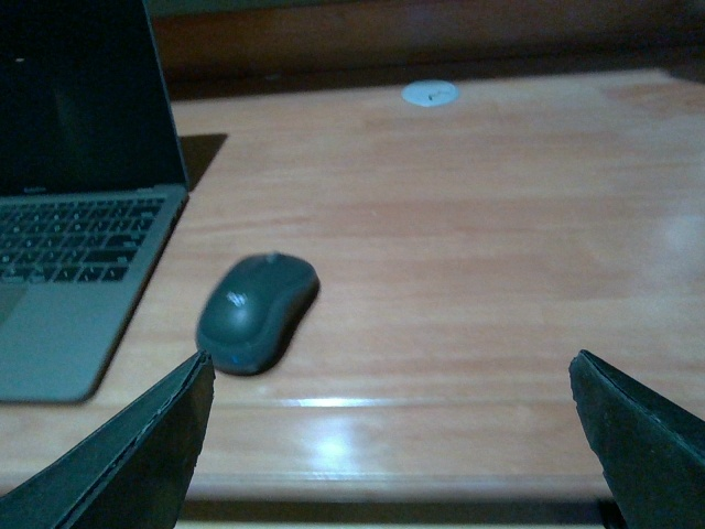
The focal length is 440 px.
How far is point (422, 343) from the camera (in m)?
0.29
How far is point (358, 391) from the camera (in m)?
0.27
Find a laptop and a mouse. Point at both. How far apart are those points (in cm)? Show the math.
Laptop: pixel (66, 254), depth ≈ 34.9 cm
Mouse: pixel (256, 312), depth ≈ 26.5 cm
Offset across the image ≈ 17.6 cm
Depth offset = 34.9 - 26.5 = 8.4 cm
Straight-line distance = √(offset across the image² + depth offset²) = √(17.6² + 8.4²) = 19.5 cm
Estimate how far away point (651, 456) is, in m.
0.08
